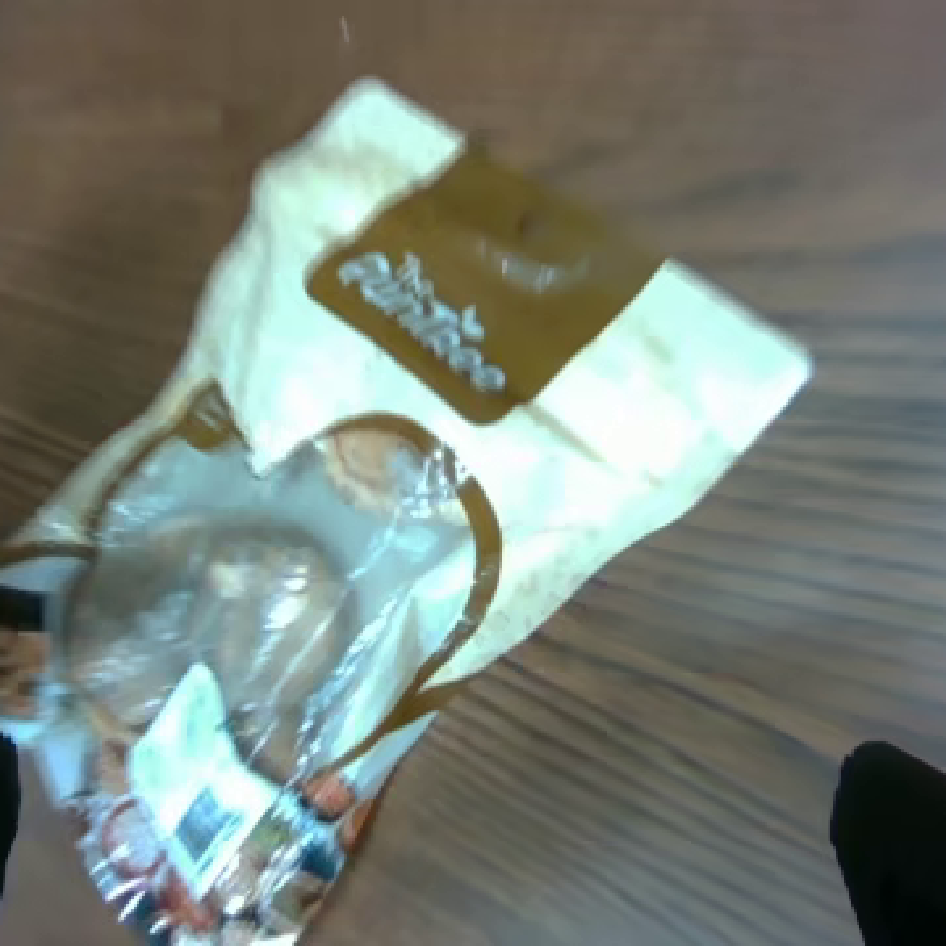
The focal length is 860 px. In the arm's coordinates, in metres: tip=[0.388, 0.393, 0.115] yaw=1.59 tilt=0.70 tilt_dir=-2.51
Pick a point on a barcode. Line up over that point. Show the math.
Barcode: pixel (208, 823)
Going straight down, the gripper lands at: (653, 678)
Offset right in the picture ≈ -0.107 m
Offset up in the picture ≈ -0.040 m
Picture right, in the arm's axes = (cos(yaw), sin(yaw)) = (cos(1.59), sin(1.59)) = (-0.019, 1.000)
Picture up, in the arm's axes = (-sin(yaw), cos(yaw)) = (-1.000, -0.019)
Move = offset right × picture right + offset up × picture up = -0.107 × (-0.019, 1.000) + (-0.040) × (-1.000, -0.019) = (0.042, -0.106) m
Target = tip + move = (0.388, 0.393) + (0.042, -0.106) = (0.430, 0.287) m
Length of the move = √(0.042² + (-0.106)²) = 0.114 m
Lined up before the move (within 0.02 m)? 0.114 ≥ 0.02, so no
